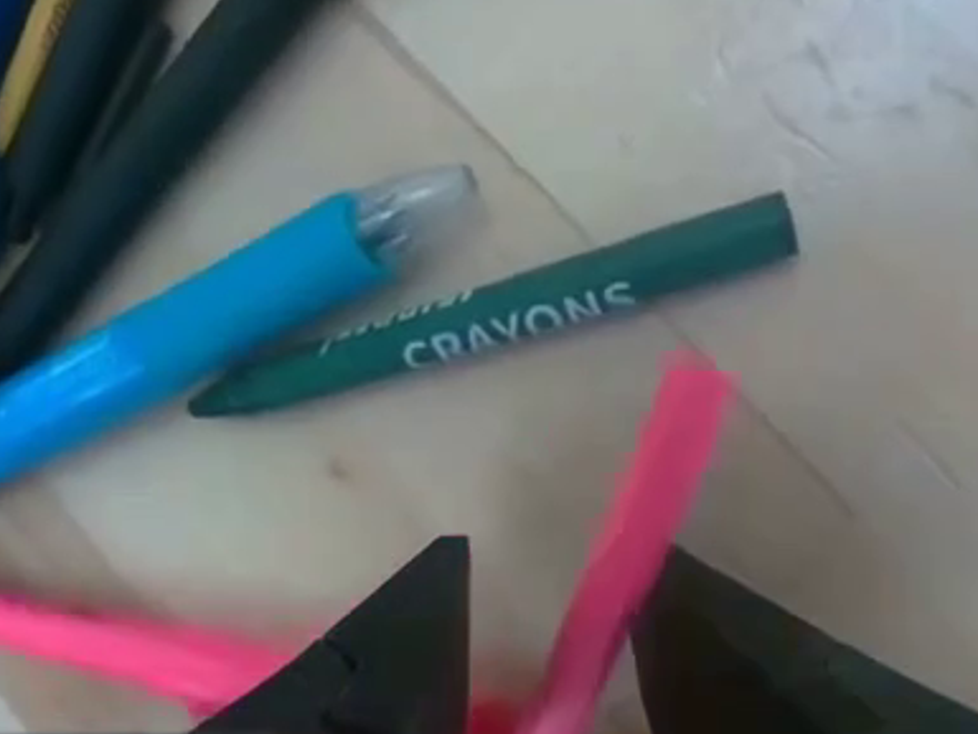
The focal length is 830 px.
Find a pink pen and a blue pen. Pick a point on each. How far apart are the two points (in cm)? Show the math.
Pink pen: pixel (638, 514), depth ≈ 10.1 cm
Blue pen: pixel (95, 346), depth ≈ 12.1 cm
Gap in the image plane ≈ 7.9 cm
Depth gap = 12.1 - 10.1 = 2.0 cm
Total distance = √(gap in the image plane² + depth gap²) = √(7.9² + 2.0²) = 8.1 cm
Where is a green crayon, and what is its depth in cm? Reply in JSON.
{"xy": [499, 308], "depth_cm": 10.6}
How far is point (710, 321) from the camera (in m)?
0.103
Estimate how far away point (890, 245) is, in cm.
9.6
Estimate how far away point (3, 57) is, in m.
0.128
